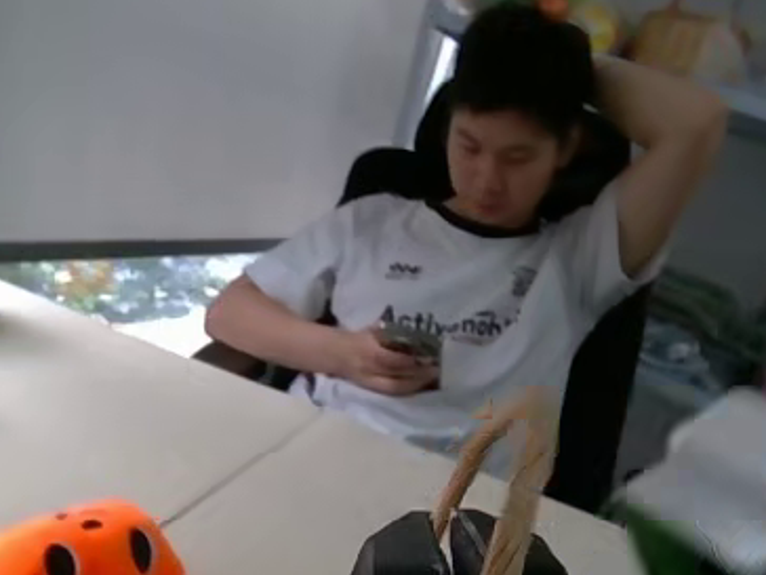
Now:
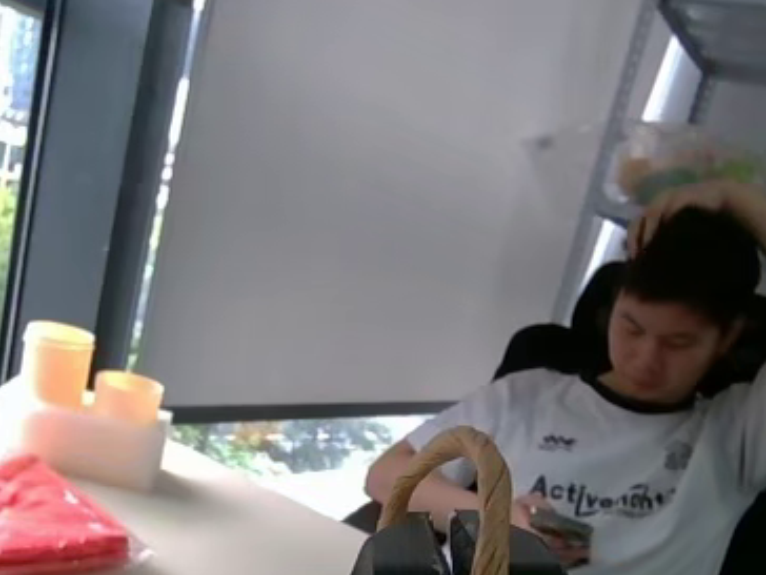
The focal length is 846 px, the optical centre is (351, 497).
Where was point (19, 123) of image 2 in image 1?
out of view
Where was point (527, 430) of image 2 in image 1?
[373, 259]
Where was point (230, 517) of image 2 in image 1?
[54, 351]
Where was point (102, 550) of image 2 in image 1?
out of view
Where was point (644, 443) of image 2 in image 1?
[491, 268]
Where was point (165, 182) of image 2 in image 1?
out of view
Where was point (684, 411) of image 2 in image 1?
[529, 236]
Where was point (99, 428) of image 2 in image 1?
out of view
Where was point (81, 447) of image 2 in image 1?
out of view
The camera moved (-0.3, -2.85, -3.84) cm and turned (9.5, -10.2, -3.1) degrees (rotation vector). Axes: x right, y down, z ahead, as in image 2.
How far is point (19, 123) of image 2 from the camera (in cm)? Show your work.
Match in image 1: out of view, so can't triangulate
Depth ≈ 104.5 cm
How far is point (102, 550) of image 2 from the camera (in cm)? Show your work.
Match in image 1: out of view, so can't triangulate
Depth ≈ 58.4 cm
